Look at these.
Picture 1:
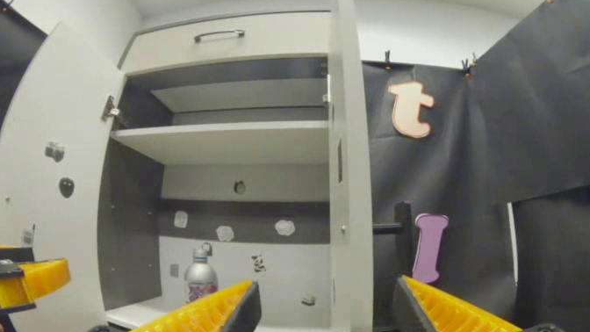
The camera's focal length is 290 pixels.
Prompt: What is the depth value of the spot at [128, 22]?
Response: Looks like 158.0 cm.

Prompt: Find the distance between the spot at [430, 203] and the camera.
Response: 99.5 cm from the camera.

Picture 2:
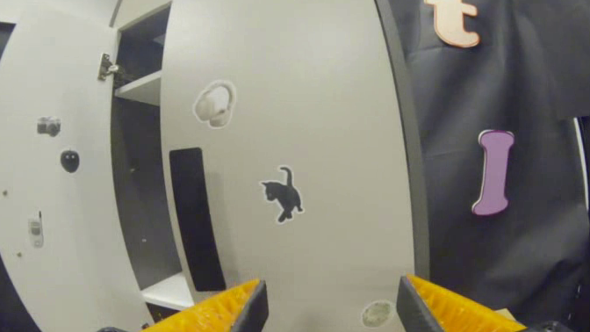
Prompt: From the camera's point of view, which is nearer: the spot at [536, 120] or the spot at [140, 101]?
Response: The spot at [140, 101].

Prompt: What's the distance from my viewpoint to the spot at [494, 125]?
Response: The camera is 77.0 cm from the spot at [494, 125].

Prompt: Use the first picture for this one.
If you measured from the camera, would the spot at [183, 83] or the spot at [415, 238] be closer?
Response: The spot at [183, 83], by the look of it.

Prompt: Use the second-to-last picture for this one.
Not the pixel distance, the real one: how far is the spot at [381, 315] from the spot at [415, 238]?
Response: Roughly 37.6 cm.

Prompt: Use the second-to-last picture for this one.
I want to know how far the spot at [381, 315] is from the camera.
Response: It's roughly 91.5 cm from the lens.

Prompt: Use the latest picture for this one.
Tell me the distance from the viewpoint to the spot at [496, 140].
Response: 77.3 cm.

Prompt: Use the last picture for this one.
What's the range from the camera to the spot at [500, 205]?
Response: Around 78.1 cm.

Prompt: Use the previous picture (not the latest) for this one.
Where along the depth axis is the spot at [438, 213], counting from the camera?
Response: Close to 98.4 cm.

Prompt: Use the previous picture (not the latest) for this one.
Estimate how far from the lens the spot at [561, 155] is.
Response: I'd say 57.7 cm.

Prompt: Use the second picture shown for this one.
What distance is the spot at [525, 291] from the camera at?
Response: Somewhere near 71.8 cm.

